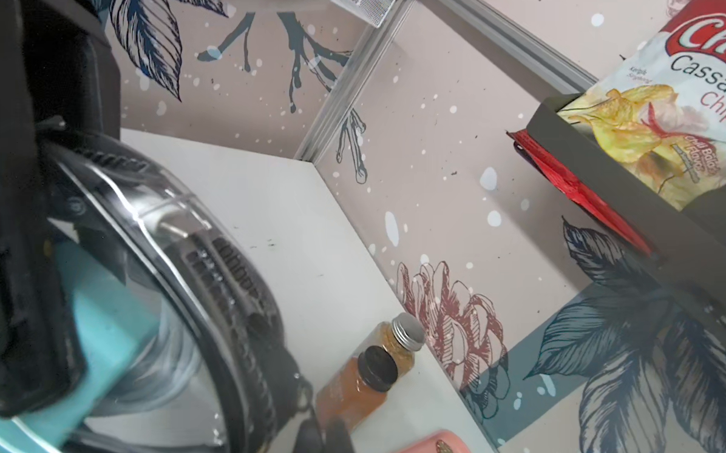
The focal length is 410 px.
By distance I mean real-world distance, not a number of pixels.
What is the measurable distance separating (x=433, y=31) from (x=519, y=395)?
58.3cm

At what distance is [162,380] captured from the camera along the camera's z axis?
0.094m

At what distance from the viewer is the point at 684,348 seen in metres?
0.529

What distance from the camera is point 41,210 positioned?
7.5 cm

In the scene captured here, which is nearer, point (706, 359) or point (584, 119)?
point (584, 119)

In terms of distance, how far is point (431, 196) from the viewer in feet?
2.470

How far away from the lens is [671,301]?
1.760 ft

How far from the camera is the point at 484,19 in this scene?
0.650 m

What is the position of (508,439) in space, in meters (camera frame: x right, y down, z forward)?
(0.212, 0.295, 0.649)

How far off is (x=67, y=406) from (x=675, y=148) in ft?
1.617

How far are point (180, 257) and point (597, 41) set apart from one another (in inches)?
26.06

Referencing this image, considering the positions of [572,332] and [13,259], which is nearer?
[13,259]

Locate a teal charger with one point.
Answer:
(103,332)

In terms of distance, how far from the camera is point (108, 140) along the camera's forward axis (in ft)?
0.291

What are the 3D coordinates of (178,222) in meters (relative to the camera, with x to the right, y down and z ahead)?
(-0.041, -0.001, 0.087)

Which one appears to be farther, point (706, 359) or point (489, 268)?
point (489, 268)

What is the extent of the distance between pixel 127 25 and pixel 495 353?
0.735 meters

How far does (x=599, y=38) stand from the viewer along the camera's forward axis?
1.913 feet
